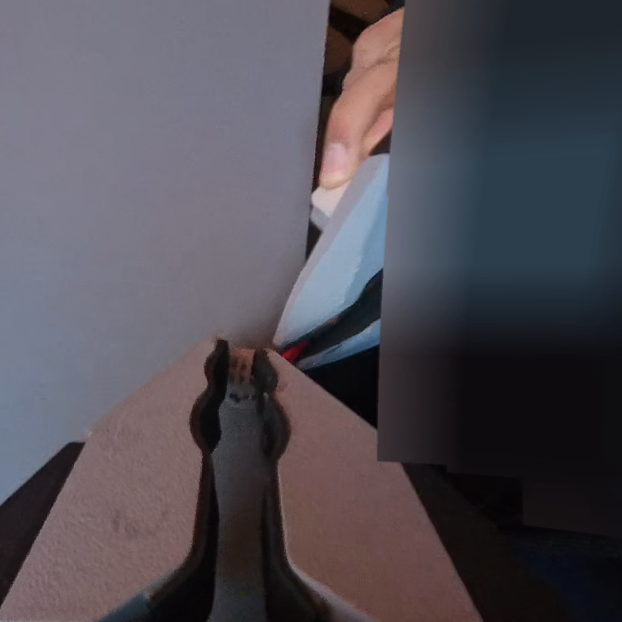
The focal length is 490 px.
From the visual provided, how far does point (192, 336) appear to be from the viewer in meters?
0.159

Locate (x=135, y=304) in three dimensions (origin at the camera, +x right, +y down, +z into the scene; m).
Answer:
(-0.057, -0.001, 0.155)

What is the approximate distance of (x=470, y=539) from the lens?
2.96 inches

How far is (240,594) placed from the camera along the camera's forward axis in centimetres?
12.9

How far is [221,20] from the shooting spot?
22.9cm

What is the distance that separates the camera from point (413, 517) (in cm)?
7.8

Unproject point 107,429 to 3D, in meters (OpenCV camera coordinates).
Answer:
(-0.041, 0.024, 0.092)

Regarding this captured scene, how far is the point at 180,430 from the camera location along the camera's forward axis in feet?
0.306

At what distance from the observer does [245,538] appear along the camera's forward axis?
13.7 centimetres

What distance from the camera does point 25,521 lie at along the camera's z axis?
0.068 m

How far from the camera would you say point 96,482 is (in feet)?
0.255
